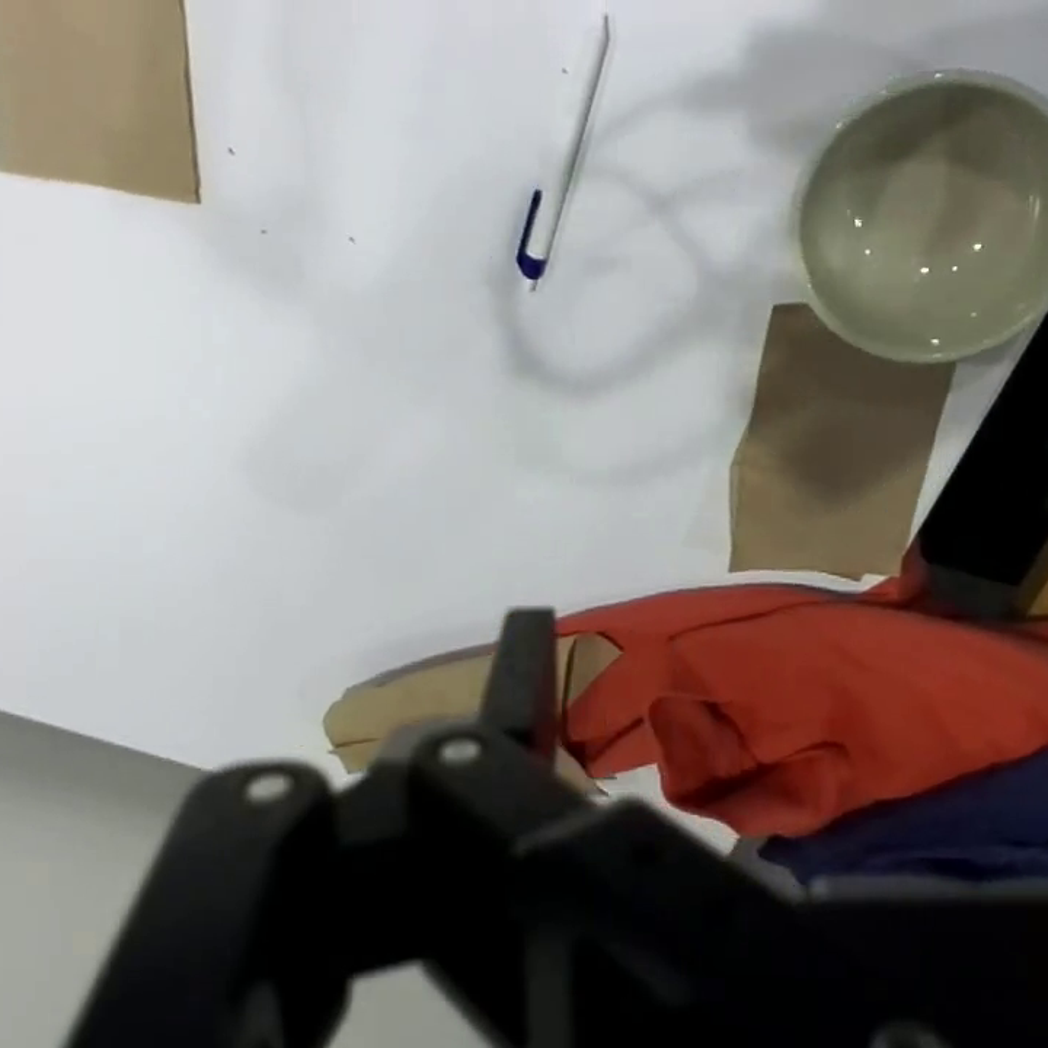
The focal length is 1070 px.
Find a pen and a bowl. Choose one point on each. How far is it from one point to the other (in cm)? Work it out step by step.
Pen: pixel (556, 187), depth ≈ 53.5 cm
Bowl: pixel (945, 205), depth ≈ 52.0 cm
Difference across the image ≈ 19.1 cm
Depth difference = 53.5 - 52.0 = 1.5 cm
Straight-line distance = sqrt(difference across the image^2 + depth difference^2) = sqrt(19.1^2 + 1.5^2) = 19.2 cm
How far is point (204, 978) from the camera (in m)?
0.08
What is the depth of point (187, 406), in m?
0.63
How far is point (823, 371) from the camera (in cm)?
58.0
